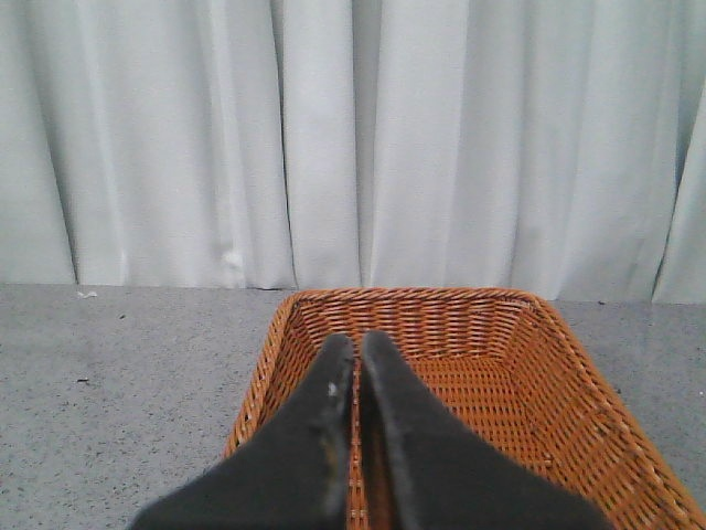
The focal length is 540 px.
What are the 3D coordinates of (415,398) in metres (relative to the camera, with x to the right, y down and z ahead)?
(0.009, 0.024, 0.083)

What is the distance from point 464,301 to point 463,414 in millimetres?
117

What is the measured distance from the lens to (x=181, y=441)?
421 millimetres

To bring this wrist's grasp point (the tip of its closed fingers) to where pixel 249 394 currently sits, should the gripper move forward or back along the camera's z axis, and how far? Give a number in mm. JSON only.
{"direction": "forward", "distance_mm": 243}

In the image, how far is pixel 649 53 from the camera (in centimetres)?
54.7

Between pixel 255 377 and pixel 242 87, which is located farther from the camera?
pixel 242 87

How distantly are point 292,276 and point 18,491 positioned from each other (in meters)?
0.365

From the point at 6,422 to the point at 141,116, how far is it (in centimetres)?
34.1

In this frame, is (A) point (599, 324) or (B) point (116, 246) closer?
(A) point (599, 324)

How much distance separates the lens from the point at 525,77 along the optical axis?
0.599 m

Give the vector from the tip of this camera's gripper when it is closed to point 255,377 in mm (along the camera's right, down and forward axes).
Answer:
(-68, 61, 265)

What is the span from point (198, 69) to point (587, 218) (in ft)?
1.513

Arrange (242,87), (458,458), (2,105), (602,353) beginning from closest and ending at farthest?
(458,458)
(602,353)
(242,87)
(2,105)

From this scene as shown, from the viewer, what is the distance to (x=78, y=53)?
0.610 m

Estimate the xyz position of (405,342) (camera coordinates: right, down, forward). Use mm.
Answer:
(49, 94, 511)

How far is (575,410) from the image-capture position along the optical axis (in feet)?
1.227

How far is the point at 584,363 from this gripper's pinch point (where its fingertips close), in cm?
32.9

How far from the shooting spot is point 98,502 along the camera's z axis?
0.365 meters

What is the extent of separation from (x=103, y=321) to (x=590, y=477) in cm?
50.7

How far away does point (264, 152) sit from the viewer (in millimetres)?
613

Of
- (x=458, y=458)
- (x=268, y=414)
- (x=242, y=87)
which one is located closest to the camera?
(x=458, y=458)

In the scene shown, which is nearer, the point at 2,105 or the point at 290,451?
the point at 290,451

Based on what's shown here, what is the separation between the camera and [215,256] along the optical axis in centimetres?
68.0

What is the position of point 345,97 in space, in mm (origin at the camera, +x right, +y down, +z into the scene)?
(-8, -156, 586)

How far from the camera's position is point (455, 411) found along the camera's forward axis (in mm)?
430

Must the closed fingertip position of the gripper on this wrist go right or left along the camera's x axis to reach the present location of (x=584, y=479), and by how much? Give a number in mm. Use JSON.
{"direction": "right", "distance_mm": 142}

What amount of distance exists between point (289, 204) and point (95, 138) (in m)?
0.242
